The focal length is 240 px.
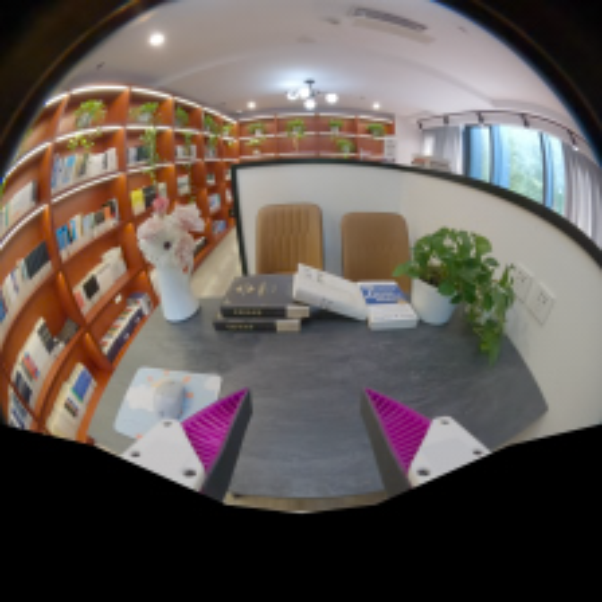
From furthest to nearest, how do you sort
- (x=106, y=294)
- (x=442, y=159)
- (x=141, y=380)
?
(x=106, y=294) → (x=442, y=159) → (x=141, y=380)

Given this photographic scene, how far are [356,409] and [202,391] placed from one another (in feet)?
1.056

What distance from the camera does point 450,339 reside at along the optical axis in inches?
21.69

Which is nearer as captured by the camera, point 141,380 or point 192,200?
point 141,380

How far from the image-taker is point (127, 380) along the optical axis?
0.452 meters

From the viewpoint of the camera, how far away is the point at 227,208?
155.14 inches

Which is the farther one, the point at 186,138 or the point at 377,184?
the point at 186,138

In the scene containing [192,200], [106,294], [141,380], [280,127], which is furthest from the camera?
[280,127]

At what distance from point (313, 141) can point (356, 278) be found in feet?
13.039

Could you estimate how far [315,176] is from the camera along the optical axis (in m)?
1.348

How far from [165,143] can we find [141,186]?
55.5 centimetres

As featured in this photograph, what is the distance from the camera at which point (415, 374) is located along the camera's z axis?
1.538 feet

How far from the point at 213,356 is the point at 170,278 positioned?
0.858 ft

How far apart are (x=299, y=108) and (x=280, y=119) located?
440 millimetres

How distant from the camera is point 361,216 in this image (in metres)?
1.138

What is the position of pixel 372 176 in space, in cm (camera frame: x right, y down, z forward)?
(46.0, -80.8, 133.0)

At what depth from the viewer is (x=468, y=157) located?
2.360m

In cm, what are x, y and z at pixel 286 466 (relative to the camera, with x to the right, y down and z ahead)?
(-2.6, 27.8, 32.0)

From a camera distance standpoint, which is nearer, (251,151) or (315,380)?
(315,380)

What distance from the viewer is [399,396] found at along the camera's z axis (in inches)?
16.81

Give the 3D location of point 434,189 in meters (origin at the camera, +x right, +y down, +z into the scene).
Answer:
(0.678, -0.567, 0.963)

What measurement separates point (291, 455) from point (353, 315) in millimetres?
394

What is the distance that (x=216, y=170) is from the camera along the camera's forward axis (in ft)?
11.007
